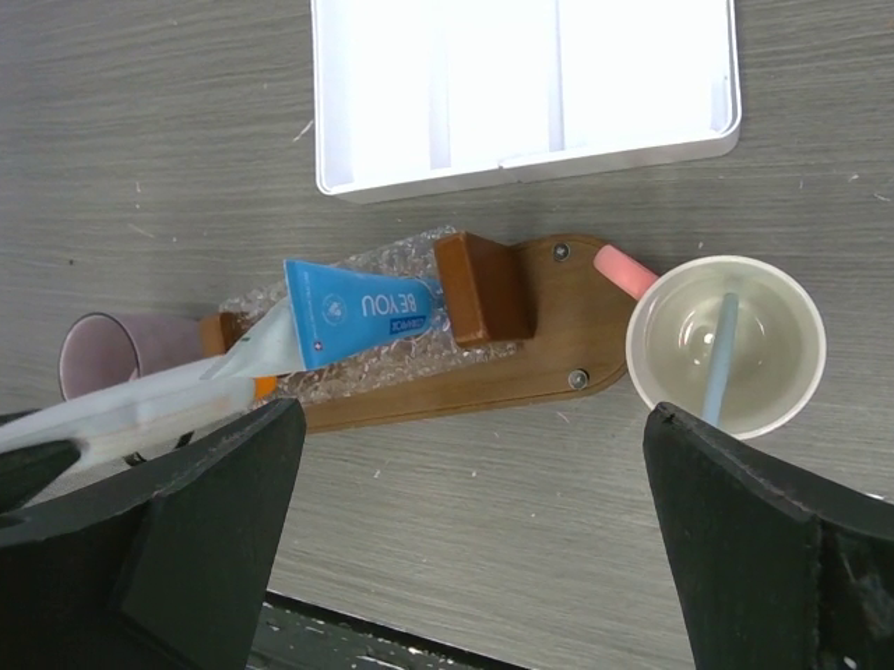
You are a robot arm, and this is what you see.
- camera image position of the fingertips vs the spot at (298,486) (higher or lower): higher
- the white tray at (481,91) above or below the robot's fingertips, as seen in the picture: above
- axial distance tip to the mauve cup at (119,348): 0.21 m
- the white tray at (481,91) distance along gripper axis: 0.31 m
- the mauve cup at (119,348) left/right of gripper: left
